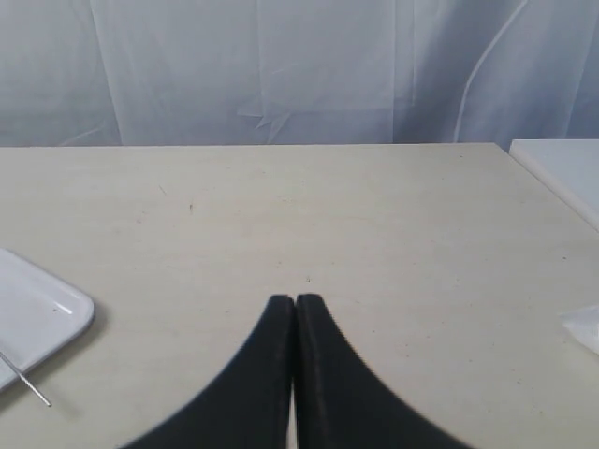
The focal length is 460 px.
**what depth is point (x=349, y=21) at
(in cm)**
71.5

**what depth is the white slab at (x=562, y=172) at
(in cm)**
60.0

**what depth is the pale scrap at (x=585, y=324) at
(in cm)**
36.8

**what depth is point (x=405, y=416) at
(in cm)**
6.7

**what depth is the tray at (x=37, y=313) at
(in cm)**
37.5

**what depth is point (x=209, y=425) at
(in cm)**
6.3

